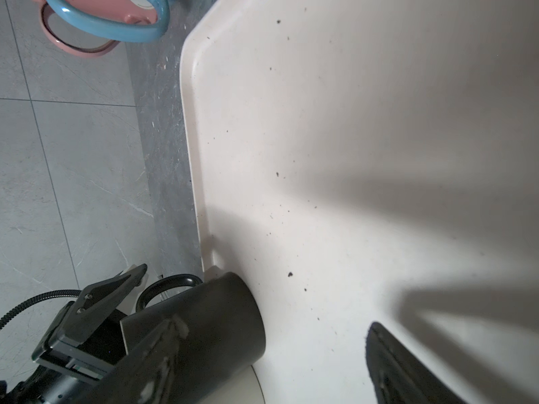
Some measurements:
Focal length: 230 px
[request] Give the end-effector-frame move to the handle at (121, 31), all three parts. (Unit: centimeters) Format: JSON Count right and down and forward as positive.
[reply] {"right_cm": -11.7, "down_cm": -12.0, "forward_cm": 15.9}
